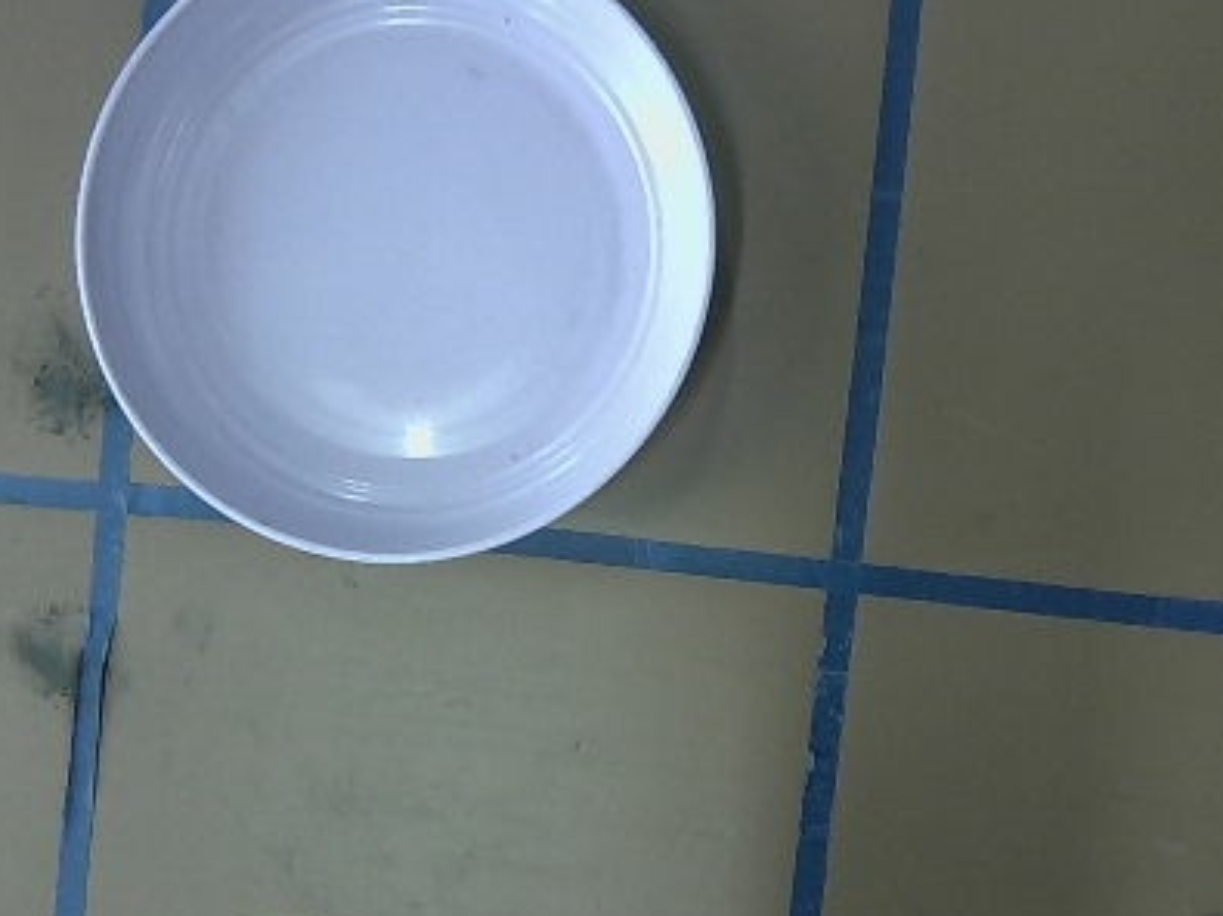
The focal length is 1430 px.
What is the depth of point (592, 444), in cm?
44.3
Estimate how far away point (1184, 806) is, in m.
0.446
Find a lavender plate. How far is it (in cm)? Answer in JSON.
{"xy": [394, 236], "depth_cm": 45.8}
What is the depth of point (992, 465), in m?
0.449
